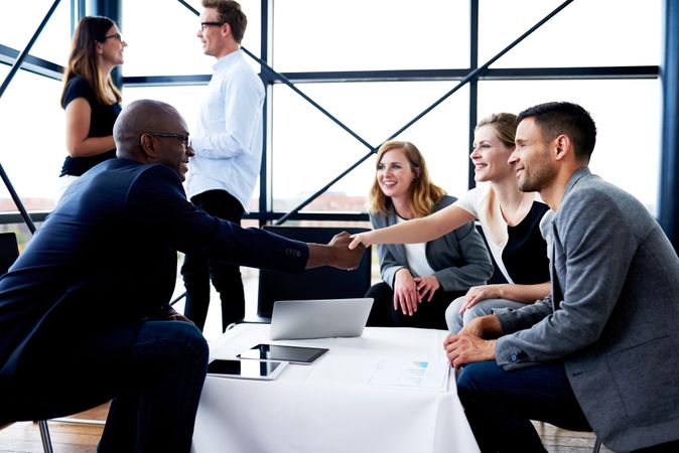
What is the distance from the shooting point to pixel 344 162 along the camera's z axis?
3.87 m

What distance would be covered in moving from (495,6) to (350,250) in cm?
220

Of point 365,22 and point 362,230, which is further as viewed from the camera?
point 365,22

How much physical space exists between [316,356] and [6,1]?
9.19ft

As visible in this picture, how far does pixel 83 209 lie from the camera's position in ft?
4.82

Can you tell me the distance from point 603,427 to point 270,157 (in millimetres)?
2919

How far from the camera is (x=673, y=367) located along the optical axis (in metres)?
1.29

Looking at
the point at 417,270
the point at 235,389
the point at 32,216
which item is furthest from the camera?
the point at 32,216

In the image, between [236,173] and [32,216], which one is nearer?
[236,173]

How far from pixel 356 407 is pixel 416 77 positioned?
2724 millimetres

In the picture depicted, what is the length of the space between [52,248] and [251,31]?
2.69 m

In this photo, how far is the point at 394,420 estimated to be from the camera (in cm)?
128

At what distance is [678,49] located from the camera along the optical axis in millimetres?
3275

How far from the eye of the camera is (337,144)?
387cm

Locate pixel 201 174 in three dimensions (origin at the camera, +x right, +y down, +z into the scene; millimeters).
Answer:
(-613, -231, 2764)

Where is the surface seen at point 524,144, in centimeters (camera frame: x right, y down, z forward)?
(49, -22, 164)

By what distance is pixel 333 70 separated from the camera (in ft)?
12.2

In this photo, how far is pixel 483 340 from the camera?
1568 millimetres

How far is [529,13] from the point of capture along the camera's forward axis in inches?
143

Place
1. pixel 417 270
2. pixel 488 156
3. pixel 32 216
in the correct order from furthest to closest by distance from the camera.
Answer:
pixel 32 216 → pixel 417 270 → pixel 488 156

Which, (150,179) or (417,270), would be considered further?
(417,270)

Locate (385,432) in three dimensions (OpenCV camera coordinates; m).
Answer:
(0.09, 0.43, 1.28)

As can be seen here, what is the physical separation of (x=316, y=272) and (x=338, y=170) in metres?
1.23
